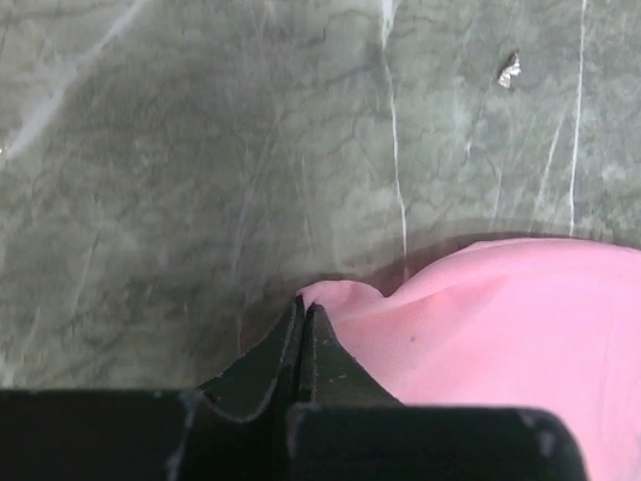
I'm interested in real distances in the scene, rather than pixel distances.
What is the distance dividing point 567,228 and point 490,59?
3.62 inches

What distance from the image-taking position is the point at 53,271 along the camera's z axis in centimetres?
12.3

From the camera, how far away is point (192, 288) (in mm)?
141

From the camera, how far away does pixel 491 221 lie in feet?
0.64

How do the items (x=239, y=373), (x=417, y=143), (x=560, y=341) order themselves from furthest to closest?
(x=560, y=341) > (x=417, y=143) > (x=239, y=373)

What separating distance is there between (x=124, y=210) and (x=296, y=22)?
0.241ft

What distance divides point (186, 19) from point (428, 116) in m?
0.09

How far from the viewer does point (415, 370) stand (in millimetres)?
187

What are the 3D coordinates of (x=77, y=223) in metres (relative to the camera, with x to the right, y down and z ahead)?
(-0.064, -0.004, 0.123)

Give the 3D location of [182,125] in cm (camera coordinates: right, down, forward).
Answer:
(-3.8, -3.2, 13.1)

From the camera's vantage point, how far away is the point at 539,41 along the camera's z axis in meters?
0.19

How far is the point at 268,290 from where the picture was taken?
0.502ft

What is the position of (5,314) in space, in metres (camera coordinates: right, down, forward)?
(-0.081, 0.019, 0.119)

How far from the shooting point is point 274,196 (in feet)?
0.48

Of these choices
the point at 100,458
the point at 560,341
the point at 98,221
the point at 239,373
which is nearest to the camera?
the point at 100,458

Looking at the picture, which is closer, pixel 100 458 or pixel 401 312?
pixel 100 458

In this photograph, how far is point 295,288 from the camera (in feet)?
0.52

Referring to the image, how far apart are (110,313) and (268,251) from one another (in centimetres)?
5.0

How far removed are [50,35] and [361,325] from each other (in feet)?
0.41

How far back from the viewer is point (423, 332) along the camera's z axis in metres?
0.18

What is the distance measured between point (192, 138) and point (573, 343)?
0.21 metres

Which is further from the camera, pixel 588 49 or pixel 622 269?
pixel 622 269

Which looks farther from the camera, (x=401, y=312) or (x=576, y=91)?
(x=576, y=91)
